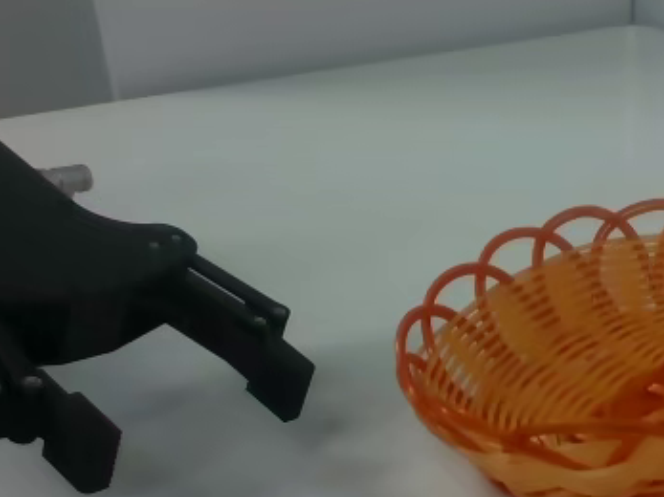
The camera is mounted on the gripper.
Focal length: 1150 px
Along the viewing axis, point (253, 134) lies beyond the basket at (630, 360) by 32.7 centimetres.
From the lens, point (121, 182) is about 64.7 centimetres away.
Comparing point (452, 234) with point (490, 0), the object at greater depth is point (490, 0).
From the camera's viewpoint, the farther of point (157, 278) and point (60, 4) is point (60, 4).
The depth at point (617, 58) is 80.7 centimetres.
